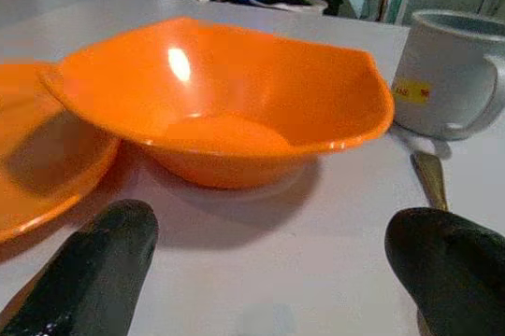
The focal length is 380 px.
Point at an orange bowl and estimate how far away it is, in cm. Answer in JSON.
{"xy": [231, 105], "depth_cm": 27.9}
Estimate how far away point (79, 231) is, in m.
0.079
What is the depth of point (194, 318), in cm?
14.5
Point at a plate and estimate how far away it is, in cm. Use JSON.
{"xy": [23, 159], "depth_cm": 21.6}
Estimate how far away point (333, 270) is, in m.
0.172
